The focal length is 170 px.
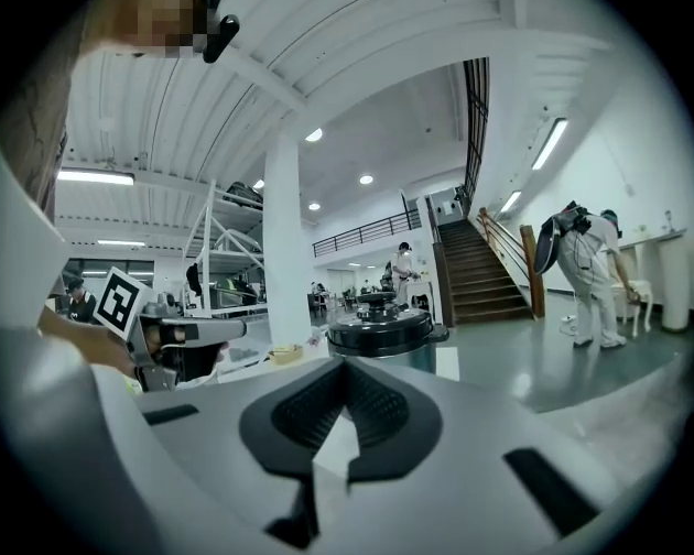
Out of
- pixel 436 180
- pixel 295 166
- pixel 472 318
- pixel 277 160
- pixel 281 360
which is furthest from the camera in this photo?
pixel 436 180

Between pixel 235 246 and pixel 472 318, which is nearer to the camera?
pixel 235 246

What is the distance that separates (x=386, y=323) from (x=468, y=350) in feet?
5.765

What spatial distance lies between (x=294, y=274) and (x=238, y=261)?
1.936ft

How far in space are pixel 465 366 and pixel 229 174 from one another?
11.965 feet

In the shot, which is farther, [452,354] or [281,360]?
[281,360]

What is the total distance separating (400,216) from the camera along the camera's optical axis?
21.599ft

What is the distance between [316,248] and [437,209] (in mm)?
5936

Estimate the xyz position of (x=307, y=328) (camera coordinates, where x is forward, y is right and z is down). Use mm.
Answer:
(1287, -314, 414)

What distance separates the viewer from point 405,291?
9.689 ft

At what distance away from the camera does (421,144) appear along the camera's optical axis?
15.296 feet

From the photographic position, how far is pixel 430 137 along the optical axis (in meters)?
4.316

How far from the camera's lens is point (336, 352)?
0.316m

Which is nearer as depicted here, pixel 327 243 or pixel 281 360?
pixel 281 360

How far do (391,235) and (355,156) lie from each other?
10.805 ft

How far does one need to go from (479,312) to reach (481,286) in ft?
1.933

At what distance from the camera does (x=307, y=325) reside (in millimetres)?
1292

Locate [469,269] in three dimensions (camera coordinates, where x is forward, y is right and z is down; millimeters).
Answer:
(3050, 2594, -165)

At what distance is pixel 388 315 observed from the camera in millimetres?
337

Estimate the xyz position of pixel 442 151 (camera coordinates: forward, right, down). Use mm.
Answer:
(4881, 3646, -4780)

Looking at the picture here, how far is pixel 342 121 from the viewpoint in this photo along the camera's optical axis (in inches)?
144.62

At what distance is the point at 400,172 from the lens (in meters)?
5.915

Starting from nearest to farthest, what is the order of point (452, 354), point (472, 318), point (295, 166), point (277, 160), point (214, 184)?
1. point (452, 354)
2. point (214, 184)
3. point (277, 160)
4. point (295, 166)
5. point (472, 318)
